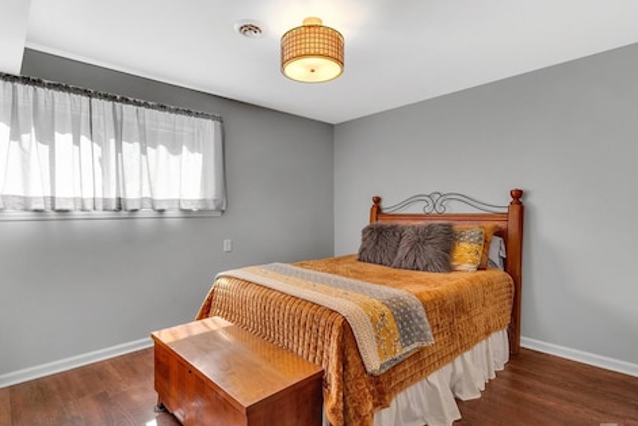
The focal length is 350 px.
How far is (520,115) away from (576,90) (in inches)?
15.4

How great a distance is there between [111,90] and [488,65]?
296 centimetres

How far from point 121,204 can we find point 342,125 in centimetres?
274

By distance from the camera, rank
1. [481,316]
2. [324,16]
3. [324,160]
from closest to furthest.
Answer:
[324,16], [481,316], [324,160]

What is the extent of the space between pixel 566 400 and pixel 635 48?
2389mm

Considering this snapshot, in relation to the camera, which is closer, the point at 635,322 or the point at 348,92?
the point at 635,322

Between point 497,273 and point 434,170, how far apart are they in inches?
47.4

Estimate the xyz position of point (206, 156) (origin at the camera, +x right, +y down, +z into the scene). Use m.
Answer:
(-1.05, -0.52, 3.22)

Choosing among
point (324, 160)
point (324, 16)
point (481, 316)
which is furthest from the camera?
point (324, 160)

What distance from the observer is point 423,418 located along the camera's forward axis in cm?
191

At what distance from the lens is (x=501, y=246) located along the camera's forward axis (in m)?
3.01

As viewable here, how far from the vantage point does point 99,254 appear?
2654 millimetres

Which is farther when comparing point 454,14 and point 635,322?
point 635,322

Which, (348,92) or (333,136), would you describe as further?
(333,136)

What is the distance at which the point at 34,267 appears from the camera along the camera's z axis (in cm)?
237

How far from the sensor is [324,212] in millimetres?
4412

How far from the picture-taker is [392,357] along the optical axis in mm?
1646

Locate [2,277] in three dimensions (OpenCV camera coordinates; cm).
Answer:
(-210, 43, 224)

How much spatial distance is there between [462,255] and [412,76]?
59.9 inches

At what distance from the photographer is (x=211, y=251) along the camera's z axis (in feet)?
10.9

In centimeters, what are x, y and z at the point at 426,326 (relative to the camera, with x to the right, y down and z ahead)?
(56, 60, 187)

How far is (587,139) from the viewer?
2.70 m

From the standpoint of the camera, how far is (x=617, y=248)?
102 inches
